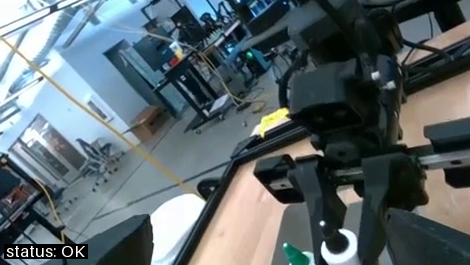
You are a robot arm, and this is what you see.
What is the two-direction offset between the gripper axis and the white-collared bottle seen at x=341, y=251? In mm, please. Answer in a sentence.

In the plane normal to the approach direction, the tool must move to align with the white-collared bottle seen at x=341, y=251 by 61 millimetres right and 81 millimetres down.

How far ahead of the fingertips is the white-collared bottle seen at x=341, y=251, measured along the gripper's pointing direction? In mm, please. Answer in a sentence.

Depth-wise, along the approach, the white-collared bottle seen at x=341, y=251 lies in front of the fingers by 98 millimetres.

